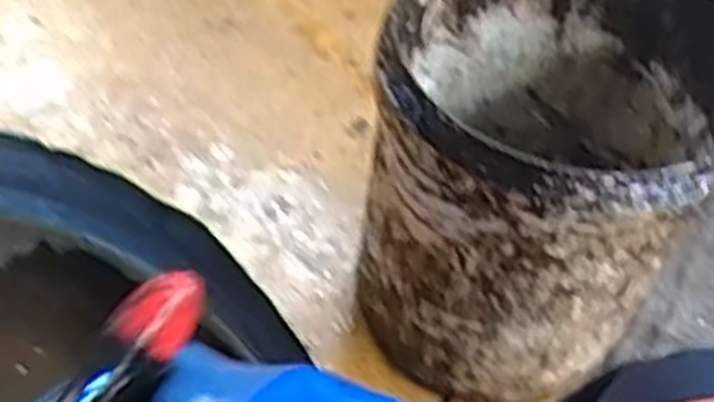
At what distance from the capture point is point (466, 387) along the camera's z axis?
84.4 cm

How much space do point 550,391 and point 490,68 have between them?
0.293 meters

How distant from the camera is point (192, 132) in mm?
1037

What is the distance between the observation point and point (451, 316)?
2.577 ft

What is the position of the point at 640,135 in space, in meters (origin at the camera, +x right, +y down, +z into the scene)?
(0.254, -0.059, 0.857)

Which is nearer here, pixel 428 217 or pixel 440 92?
pixel 428 217

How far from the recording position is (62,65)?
42.95 inches

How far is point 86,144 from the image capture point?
1025mm

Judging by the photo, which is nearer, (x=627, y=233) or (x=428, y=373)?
(x=627, y=233)

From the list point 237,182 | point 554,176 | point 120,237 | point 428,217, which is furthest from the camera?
point 237,182

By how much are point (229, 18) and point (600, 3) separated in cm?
47.1

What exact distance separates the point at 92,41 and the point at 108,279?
1.958 ft

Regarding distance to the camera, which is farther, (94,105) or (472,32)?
(94,105)

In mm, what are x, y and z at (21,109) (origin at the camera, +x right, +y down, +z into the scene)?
(-357, -98, 1048)

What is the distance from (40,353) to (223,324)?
0.102 metres

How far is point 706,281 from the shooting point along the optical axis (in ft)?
3.146

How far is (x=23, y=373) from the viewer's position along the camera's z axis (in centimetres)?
54.7

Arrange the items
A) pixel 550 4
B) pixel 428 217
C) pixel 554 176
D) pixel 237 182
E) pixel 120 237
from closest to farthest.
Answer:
pixel 120 237
pixel 554 176
pixel 428 217
pixel 550 4
pixel 237 182

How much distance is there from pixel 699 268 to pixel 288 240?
0.411 metres

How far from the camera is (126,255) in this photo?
0.590 meters

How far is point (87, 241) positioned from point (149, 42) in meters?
0.567

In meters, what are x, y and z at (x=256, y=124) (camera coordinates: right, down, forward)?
(-0.108, -0.082, 1.051)

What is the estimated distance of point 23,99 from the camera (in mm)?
1056
